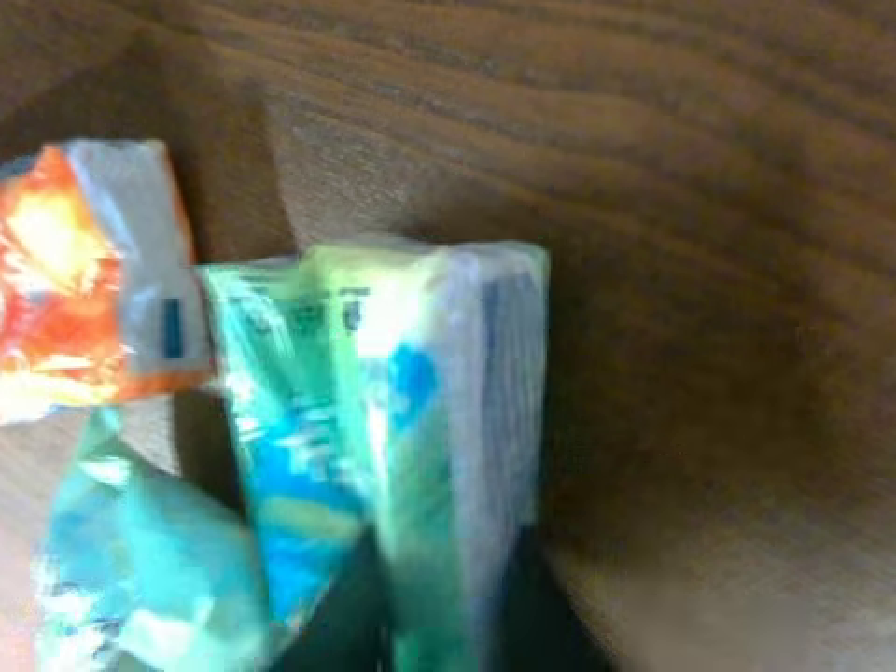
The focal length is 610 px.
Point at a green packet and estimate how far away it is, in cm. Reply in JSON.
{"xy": [383, 333], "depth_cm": 7.3}
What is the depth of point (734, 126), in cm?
7.8
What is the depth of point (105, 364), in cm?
11.7
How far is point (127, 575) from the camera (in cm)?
10.9
